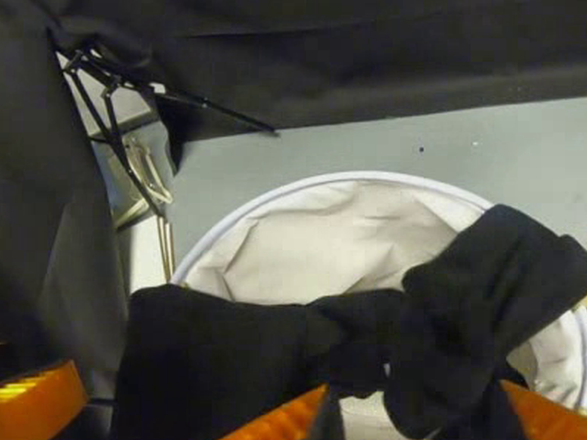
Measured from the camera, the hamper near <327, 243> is 19.5 inches away.
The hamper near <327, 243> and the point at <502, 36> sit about 23.5 inches from each other.
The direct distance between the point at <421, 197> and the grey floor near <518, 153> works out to 23.9 inches.
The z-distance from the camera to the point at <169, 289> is 15.8 inches.
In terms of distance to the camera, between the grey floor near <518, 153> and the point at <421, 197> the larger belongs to the grey floor near <518, 153>.
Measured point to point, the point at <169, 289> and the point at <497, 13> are 28.7 inches apart.
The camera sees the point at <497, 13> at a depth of 27.3 inches.
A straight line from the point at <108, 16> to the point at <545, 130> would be 37.2 inches long.
